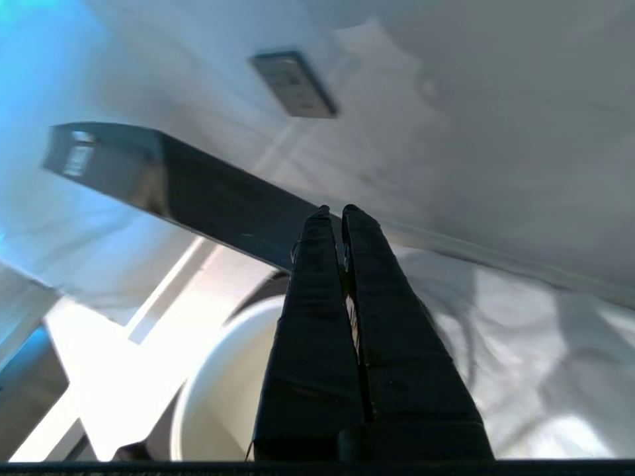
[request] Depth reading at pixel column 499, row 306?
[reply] Approximately 46.8 cm.
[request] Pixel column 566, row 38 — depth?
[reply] Maybe 23.0 cm.
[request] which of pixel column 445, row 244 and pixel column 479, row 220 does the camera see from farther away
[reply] The farther one is pixel column 445, row 244.
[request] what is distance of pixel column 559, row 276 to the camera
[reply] Somewhere near 44.3 cm.
